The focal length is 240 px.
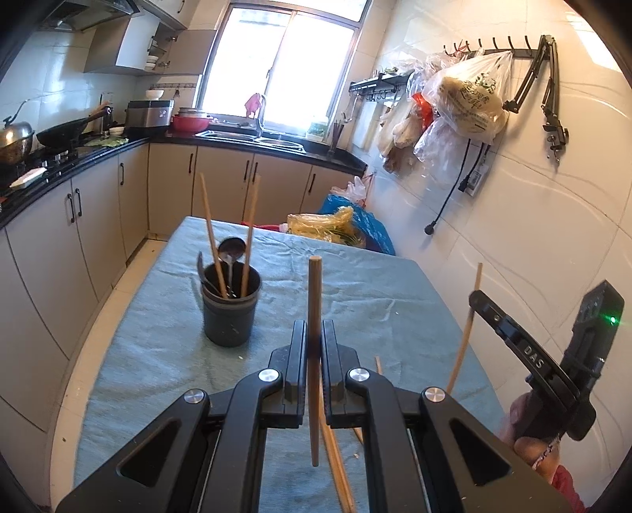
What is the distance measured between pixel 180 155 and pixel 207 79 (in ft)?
2.826

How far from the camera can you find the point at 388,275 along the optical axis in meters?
0.618

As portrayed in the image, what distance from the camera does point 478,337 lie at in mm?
540

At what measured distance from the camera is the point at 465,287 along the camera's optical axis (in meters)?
0.627

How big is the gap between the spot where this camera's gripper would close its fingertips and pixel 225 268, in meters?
0.221

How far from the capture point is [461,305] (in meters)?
0.629

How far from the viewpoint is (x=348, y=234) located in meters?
1.023

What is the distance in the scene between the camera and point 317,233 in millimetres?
956

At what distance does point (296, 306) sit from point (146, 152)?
1.456m

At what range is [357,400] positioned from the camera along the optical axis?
0.227ft

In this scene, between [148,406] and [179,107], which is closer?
[148,406]

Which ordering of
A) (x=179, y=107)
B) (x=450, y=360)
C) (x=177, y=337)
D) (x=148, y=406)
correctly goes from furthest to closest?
1. (x=179, y=107)
2. (x=450, y=360)
3. (x=177, y=337)
4. (x=148, y=406)

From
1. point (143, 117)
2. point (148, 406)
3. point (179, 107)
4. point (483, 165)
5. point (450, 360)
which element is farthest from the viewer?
point (179, 107)

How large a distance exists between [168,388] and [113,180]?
1.192 meters

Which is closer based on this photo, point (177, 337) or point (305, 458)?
point (305, 458)

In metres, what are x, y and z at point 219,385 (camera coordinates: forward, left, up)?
(0.264, 0.121, -0.155)

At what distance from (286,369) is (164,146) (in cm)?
160.9

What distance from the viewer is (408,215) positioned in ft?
3.192

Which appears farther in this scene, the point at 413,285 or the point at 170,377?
the point at 413,285

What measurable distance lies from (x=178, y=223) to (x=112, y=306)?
756 millimetres

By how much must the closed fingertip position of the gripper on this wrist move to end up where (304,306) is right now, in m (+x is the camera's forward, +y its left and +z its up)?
(0.307, 0.017, -0.043)

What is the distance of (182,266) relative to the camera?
418mm

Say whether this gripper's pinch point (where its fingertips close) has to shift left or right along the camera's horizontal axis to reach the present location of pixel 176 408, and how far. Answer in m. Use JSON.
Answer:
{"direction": "left", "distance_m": 0.042}

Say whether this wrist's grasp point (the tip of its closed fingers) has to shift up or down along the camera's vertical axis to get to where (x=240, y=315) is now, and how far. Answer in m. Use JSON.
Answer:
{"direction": "down", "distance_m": 0.030}

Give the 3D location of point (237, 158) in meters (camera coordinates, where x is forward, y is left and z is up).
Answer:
(1.312, 0.458, 0.633)

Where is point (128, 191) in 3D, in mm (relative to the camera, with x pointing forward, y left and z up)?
(1050, 1070, 415)

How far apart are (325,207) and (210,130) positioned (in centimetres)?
124.0
